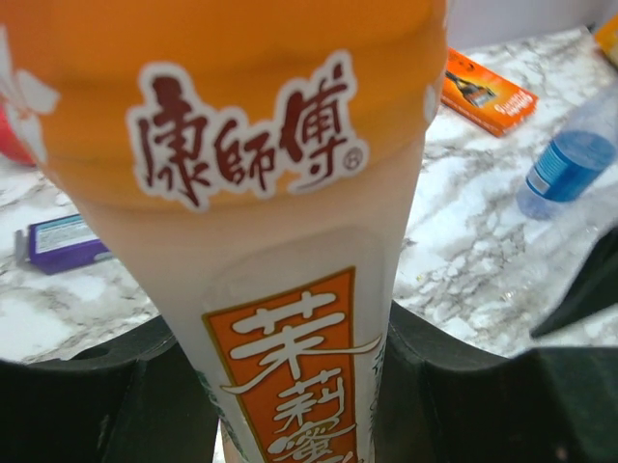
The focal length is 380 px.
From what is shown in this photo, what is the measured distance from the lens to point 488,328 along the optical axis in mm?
419

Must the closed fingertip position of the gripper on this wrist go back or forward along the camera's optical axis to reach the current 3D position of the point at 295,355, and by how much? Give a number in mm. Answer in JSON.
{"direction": "back", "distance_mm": 78}

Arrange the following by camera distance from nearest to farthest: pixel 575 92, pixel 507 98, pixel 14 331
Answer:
1. pixel 14 331
2. pixel 507 98
3. pixel 575 92

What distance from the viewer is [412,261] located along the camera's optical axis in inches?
18.06

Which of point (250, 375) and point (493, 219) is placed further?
point (493, 219)

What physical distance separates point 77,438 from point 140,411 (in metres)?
0.012

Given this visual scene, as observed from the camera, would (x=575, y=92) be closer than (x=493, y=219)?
No

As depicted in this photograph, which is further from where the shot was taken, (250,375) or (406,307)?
(406,307)

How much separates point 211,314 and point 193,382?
0.121ft

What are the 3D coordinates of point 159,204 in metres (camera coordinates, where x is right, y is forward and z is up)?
(-0.020, 0.049, 0.004)

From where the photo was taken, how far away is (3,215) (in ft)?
1.546

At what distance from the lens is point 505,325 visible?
42.1 cm

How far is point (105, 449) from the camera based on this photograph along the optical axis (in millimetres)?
59

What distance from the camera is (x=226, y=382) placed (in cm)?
7.4

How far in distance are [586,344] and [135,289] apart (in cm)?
50.8

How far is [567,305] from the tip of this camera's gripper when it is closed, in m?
0.167

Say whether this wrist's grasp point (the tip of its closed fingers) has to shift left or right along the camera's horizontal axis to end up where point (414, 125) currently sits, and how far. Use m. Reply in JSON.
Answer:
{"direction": "right", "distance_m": 0.021}

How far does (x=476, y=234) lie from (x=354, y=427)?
1.443 ft

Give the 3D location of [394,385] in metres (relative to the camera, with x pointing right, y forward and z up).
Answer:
(0.017, 0.076, -0.030)

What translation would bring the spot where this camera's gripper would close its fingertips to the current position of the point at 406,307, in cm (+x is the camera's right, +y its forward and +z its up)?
(11.3, 27.9, -6.2)

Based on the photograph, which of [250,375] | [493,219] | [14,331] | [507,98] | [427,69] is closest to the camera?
[427,69]

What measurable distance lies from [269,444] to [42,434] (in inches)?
2.11

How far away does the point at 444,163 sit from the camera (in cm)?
54.1

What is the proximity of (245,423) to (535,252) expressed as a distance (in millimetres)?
489

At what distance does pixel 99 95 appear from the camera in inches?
1.67

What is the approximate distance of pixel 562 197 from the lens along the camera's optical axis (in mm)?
447

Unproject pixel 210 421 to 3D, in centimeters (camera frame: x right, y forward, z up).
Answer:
(-2.8, 10.3, -5.1)
